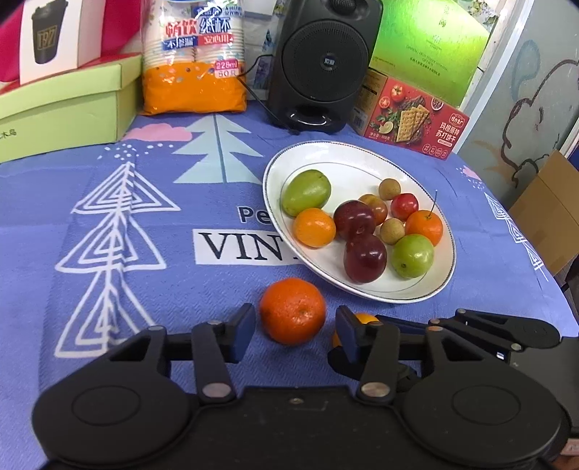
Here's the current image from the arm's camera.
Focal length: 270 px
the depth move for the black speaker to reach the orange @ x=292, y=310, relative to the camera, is closer
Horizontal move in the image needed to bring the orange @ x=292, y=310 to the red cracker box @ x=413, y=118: right.
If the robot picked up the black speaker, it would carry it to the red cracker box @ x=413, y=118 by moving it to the right in the frame.
